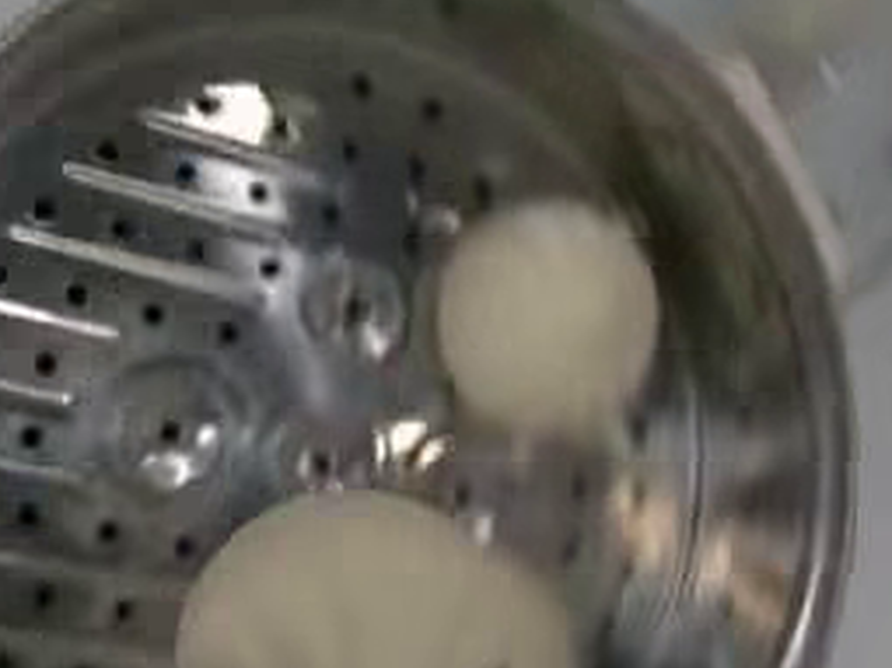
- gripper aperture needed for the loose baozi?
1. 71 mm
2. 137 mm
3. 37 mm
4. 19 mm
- 1.
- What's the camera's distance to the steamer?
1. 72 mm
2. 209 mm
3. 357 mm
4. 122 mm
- 3.
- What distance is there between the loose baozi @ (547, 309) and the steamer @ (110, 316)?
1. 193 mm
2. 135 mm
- 2.
